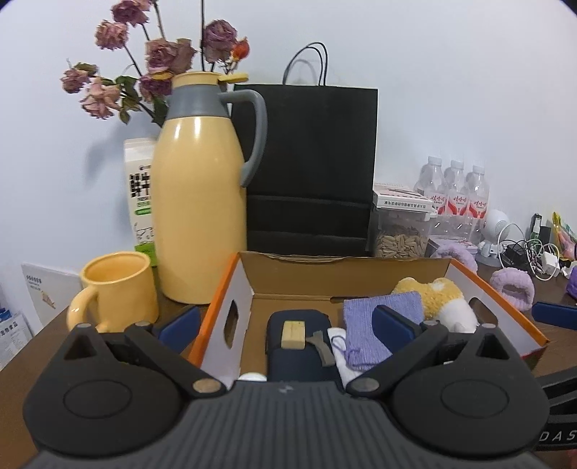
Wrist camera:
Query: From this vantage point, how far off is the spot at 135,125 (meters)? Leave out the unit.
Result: 0.529
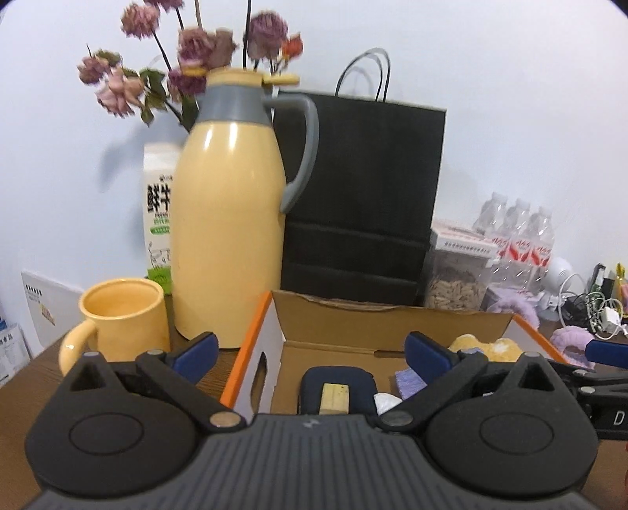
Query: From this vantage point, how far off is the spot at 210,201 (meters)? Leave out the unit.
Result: 0.271
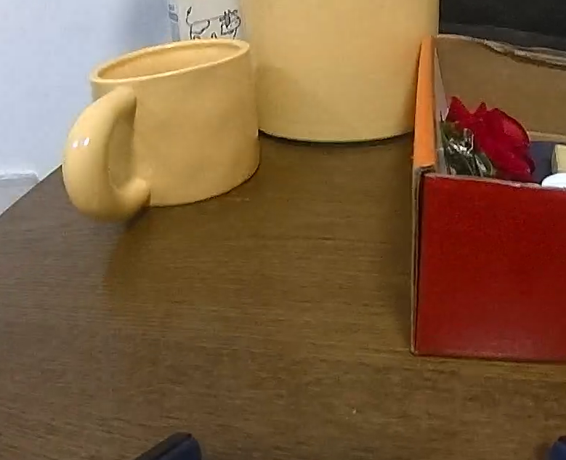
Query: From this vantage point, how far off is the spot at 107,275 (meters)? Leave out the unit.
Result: 0.251
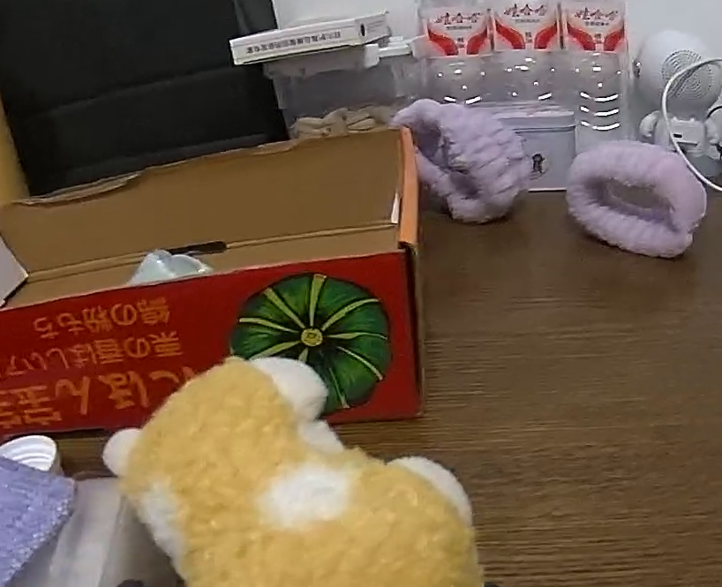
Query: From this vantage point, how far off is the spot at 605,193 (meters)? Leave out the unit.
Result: 0.389
